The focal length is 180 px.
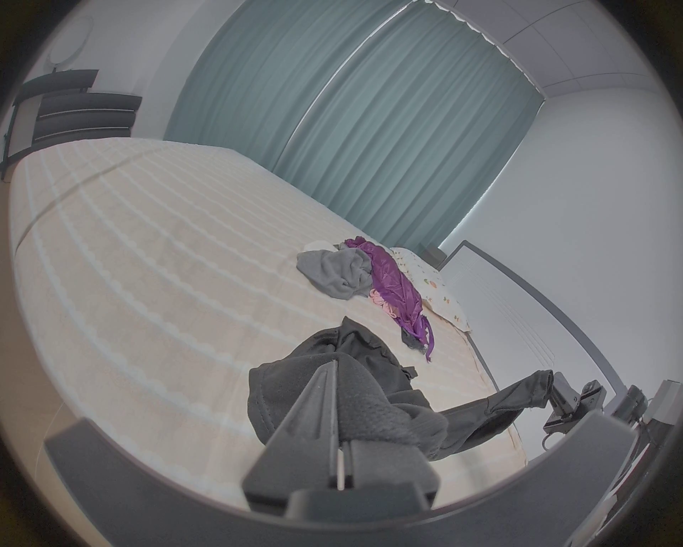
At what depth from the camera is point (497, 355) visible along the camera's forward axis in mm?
660

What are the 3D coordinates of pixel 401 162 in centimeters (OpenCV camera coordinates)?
(51.7, -93.9, 137.7)

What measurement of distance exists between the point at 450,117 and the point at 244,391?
6.744 feet

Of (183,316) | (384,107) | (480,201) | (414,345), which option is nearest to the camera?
(183,316)

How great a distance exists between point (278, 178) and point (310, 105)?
2.493 feet

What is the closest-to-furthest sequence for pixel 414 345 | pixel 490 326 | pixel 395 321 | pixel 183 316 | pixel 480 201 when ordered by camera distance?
pixel 183 316 → pixel 414 345 → pixel 395 321 → pixel 490 326 → pixel 480 201

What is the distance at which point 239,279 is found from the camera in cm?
33.1

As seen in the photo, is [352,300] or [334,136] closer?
[352,300]

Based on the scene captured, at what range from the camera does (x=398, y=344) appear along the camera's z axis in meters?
0.481

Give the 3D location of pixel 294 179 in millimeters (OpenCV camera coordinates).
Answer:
(-412, -839, 1518)

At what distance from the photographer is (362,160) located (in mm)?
1400

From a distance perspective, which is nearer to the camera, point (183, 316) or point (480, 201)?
point (183, 316)

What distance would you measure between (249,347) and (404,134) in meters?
1.759

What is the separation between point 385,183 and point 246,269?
1.471 metres

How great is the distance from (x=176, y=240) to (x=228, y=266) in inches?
4.80

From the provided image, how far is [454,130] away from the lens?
1182mm

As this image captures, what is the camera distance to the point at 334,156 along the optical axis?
1.405 meters

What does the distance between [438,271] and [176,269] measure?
1.594 meters

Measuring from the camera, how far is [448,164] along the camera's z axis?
1335mm

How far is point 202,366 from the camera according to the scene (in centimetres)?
18.4

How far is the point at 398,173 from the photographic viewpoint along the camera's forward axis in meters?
1.425

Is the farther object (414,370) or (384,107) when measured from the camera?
(384,107)

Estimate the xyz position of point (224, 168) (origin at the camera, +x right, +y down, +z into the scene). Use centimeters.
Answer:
(-56.5, -50.8, 72.8)
